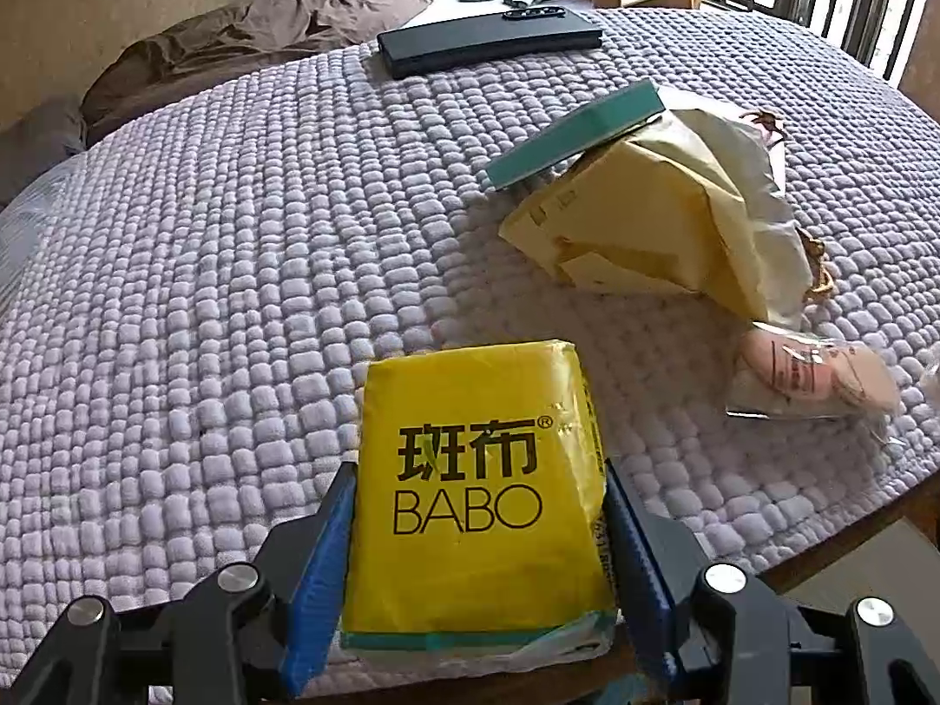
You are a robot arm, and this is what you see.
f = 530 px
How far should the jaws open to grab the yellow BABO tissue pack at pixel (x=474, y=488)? approximately 4.6 centimeters
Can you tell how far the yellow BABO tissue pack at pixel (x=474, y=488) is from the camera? approximately 9.2 centimeters
